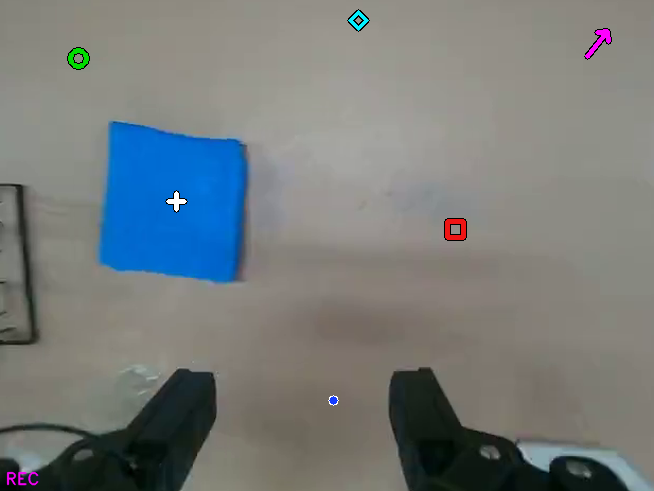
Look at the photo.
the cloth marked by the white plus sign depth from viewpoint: 21 in
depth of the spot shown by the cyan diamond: 20 in
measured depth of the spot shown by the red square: 21 in
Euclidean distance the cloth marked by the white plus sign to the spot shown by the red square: 14 in
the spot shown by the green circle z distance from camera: 21 in
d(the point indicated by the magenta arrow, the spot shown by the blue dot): 23 in
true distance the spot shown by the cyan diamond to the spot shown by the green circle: 14 in
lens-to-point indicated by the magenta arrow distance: 19 in
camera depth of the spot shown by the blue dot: 23 in
